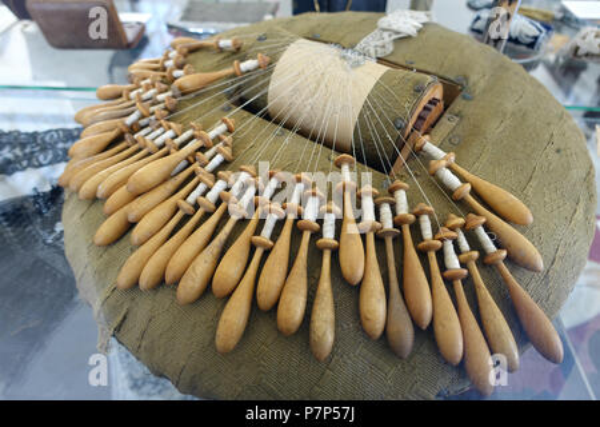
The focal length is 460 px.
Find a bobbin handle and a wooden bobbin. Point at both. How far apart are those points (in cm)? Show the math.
Bobbin handle: pixel (398, 311), depth ~ 26.7 cm
Wooden bobbin: pixel (468, 322), depth ~ 26.6 cm
Gap in the image plane ~ 4.1 cm
Depth gap = 26.7 - 26.6 = 0.1 cm
Distance = sqrt(gap in the image plane**2 + depth gap**2) = sqrt(4.1**2 + 0.1**2) = 4.1 cm
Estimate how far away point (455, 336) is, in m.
0.258
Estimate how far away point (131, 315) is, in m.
0.307
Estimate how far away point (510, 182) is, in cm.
34.5
